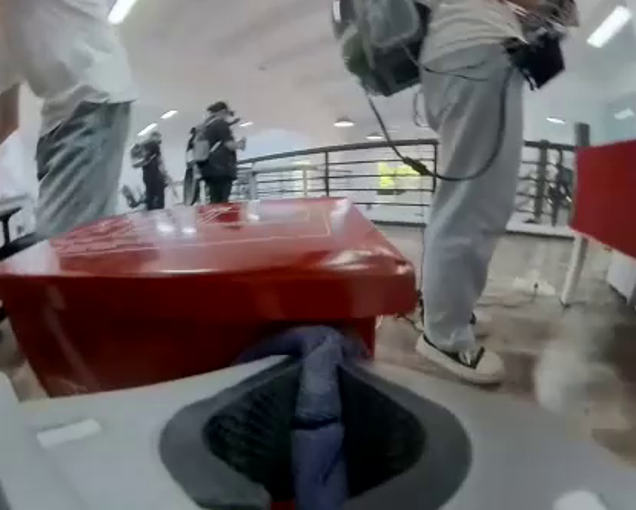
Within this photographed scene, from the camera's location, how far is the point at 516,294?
3.260 ft

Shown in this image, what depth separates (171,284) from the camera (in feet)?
0.35

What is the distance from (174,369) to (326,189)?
3099 millimetres

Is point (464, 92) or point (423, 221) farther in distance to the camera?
point (423, 221)

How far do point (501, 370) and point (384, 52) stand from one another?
962 millimetres

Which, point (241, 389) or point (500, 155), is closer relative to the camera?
point (241, 389)

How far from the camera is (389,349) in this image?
0.75 metres

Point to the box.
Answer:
(197, 274)

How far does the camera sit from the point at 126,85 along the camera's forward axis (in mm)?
462

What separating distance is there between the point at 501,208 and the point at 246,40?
4727mm

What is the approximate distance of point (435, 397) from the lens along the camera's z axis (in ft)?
0.22

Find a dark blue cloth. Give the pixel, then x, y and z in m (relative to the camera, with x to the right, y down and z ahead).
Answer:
[315,383], at (-0.001, 0.057, 0.096)

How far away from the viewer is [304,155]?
10.367 ft

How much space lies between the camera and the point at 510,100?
13.36 inches

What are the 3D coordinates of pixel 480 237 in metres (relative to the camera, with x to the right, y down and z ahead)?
(0.376, -0.038, 0.475)

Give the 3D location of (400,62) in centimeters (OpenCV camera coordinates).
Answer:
(22.3, -52.0, 49.5)

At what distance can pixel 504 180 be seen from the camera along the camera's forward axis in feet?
1.34

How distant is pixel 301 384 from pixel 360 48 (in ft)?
2.42

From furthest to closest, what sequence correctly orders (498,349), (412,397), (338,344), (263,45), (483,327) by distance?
(263,45), (483,327), (498,349), (338,344), (412,397)
